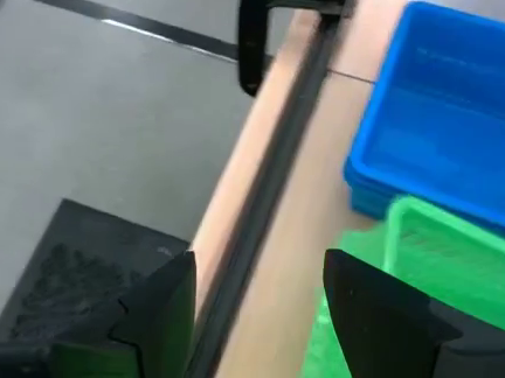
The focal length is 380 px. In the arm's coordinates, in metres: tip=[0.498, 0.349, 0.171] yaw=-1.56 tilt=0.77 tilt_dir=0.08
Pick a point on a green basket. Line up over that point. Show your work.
Green basket: at (450, 258)
Where the gripper would land: (255, 320)
Offset right in the picture ≈ 0.089 m
Offset up in the picture ≈ 0.019 m
Picture right, in the arm's axes = (cos(yaw), sin(yaw)) = (cos(-1.56), sin(-1.56)) = (0.011, -1.000)
Picture up, in the arm's axes = (-sin(yaw), cos(yaw)) = (1.000, 0.011)
Move = offset right × picture right + offset up × picture up = 0.089 × (0.011, -1.000) + 0.019 × (1.000, 0.011) = (0.020, -0.089) m
New position = tip + move = (0.498, 0.349) + (0.020, -0.089) = (0.518, 0.260) m
Length of the move = √(0.020² + (-0.089)²) = 0.091 m
Lined up before moving (within 0.02 m)? 0.091 ≥ 0.02, so no
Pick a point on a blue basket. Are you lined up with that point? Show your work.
Blue basket: at (474, 140)
Where the gripper would land: (255, 320)
Offset right in the picture ≈ 0.141 m
Offset up in the picture ≈ 0.105 m
Picture right, in the arm's axes = (cos(yaw), sin(yaw)) = (cos(-1.56), sin(-1.56)) = (0.011, -1.000)
Picture up, in the arm's axes = (-sin(yaw), cos(yaw)) = (1.000, 0.011)
Move = offset right × picture right + offset up × picture up = 0.141 × (0.011, -1.000) + 0.105 × (1.000, 0.011) = (0.107, -0.140) m
New position = tip + move = (0.498, 0.349) + (0.107, -0.140) = (0.605, 0.209) m
Length of the move = √(0.107² + (-0.140)²) = 0.176 m
Lined up (within 0.02 m)? 0.176 ≥ 0.02, so no
